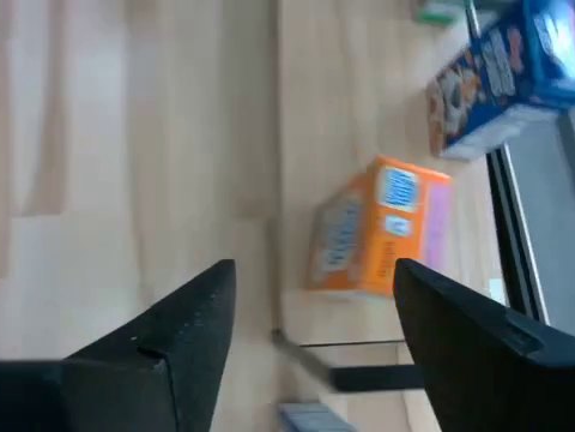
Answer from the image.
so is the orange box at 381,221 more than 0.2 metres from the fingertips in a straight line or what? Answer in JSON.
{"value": false}
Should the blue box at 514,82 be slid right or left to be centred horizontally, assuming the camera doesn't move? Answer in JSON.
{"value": "left"}
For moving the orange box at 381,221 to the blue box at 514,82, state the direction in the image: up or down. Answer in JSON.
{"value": "up"}
